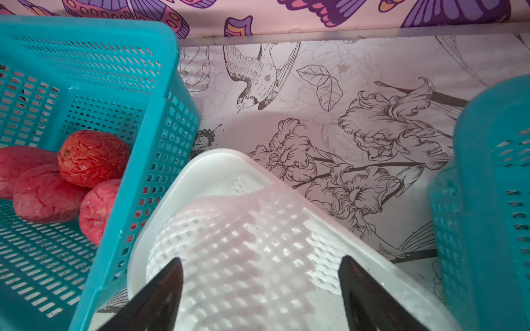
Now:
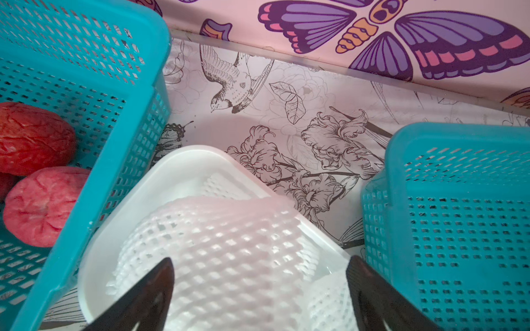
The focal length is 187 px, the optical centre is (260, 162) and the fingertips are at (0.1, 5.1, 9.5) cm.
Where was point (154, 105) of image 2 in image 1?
[178, 115]
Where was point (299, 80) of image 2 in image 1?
[332, 58]
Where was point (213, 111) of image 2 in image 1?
[239, 111]
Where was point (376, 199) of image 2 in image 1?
[451, 196]
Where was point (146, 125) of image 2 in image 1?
[173, 134]
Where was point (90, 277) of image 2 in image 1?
[135, 277]
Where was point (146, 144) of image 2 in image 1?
[178, 153]
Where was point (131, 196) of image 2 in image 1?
[163, 203]
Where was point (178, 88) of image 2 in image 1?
[206, 94]
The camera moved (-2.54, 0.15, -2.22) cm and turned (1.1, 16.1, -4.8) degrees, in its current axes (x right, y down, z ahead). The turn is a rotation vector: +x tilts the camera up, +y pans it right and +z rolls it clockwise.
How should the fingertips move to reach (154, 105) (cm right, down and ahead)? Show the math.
Match in image 1: (178, 115)
Lens distortion: small
With the camera's turn undone = (178, 115) rotated by (-1.1, -16.1, 4.8) degrees = (110, 100)
Disparity in x = 110 − 154 = -44 px
Pixels from centre = 110 − 260 = -150 px
Depth = (focal length × move right − pixels from centre × move ahead) ÷ disparity = (187 × (-2.54) − (-150) × (-2.22)) ÷ (-44) = (-474.98 − 333) ÷ (-44) = -807.98 ÷ (-44) = 18.4 cm
Right of the camera ≈ -10.5 cm
Down from the camera ≈ -5.2 cm
Offset = (right, down, depth) − fingertips = (-10.5, -5.2, 18.4) − (0.1, 5.1, 9.5) = (-10.6, -10.3, 8.9) cm
Would closing now pinch that exact spot? no
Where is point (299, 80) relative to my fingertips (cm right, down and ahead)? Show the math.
Match in image 1: (332, 58)
Lens distortion: small
With the camera's turn undone = (332, 58) rotated by (-1.1, -16.1, 4.8) degrees = (283, 73)
Disparity in x = 283 − 299 = -16 px
Pixels from centre = 283 − 260 = 23 px
Depth = (focal length × move right − pixels from centre × move ahead) ÷ disparity = (187 × (-2.54) − 23 × (-2.22)) ÷ (-16) = (-474.98 − (-51.06)) ÷ (-16) = -423.92 ÷ (-16) = 26.5 cm
Right of the camera ≈ 5.5 cm
Down from the camera ≈ -10.9 cm
Offset = (right, down, depth) − fingertips = (5.5, -10.9, 26.5) − (0.1, 5.1, 9.5) = (5.4, -16.0, 17.0) cm
Would closing now pinch that exact spot? no
